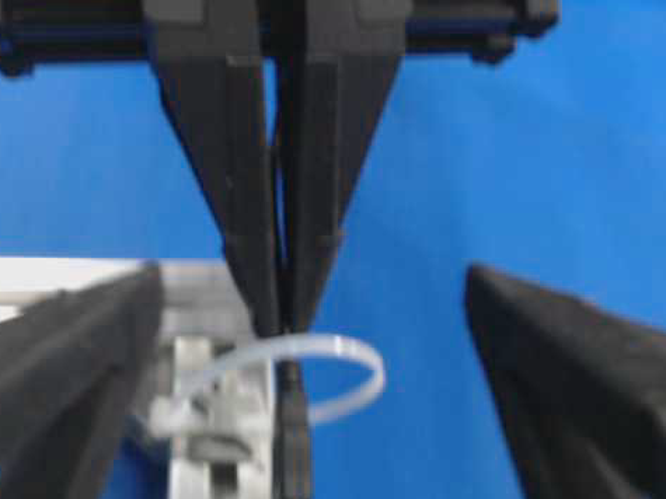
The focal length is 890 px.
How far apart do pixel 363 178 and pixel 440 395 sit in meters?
0.097

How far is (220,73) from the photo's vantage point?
199 millimetres

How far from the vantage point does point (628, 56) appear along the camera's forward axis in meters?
0.420

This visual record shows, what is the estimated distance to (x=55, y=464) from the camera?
114mm

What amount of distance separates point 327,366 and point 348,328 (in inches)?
0.67

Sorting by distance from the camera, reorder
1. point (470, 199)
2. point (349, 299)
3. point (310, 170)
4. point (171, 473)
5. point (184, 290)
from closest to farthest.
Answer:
1. point (310, 170)
2. point (171, 473)
3. point (184, 290)
4. point (349, 299)
5. point (470, 199)

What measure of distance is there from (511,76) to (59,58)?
236 mm

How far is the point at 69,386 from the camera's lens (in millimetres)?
104

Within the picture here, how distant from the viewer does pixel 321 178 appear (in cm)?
21.5

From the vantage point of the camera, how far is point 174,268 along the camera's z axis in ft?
0.908

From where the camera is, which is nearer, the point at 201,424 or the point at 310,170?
the point at 310,170

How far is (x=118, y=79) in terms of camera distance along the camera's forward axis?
1.193ft

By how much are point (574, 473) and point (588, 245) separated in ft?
0.794

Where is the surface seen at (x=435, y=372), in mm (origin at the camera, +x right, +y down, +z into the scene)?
(34, 41, 301)

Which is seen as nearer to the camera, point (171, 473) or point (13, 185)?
point (171, 473)

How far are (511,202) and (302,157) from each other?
0.528ft

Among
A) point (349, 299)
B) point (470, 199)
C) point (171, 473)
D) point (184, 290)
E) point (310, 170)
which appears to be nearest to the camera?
point (310, 170)

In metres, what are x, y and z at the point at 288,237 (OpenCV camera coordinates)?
(-0.011, -0.003, 0.228)

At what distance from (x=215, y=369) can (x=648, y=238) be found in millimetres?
205

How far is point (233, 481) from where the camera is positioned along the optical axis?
0.806 feet

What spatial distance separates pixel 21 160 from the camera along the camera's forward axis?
33.1cm

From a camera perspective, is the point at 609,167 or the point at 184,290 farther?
the point at 609,167

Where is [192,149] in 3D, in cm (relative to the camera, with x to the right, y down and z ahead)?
(-3.3, -2.3, 20.7)
